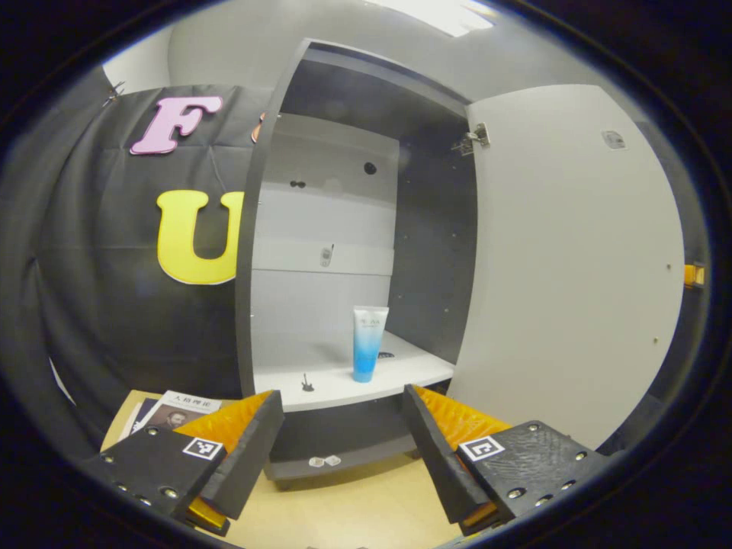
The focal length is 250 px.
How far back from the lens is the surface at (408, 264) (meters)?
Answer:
0.64
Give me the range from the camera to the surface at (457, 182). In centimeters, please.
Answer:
48
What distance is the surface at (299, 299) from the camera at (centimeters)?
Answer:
58
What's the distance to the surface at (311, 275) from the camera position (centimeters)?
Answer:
59
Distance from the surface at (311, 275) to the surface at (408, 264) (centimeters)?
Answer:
25
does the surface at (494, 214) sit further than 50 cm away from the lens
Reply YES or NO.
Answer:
NO
